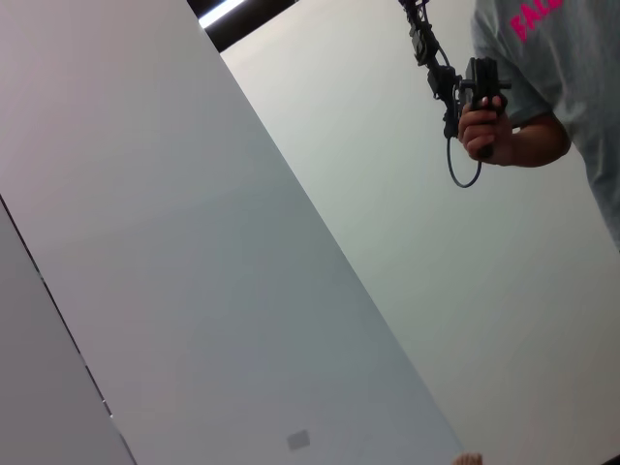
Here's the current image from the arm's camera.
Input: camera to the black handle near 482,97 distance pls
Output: ~1063 millimeters
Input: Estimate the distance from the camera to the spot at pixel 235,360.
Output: ~926 millimeters
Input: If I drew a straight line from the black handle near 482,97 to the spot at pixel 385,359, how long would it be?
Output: ~498 millimeters
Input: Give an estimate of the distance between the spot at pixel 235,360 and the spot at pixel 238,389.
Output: ~44 millimeters
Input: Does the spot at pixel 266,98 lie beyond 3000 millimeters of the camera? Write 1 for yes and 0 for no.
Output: 0
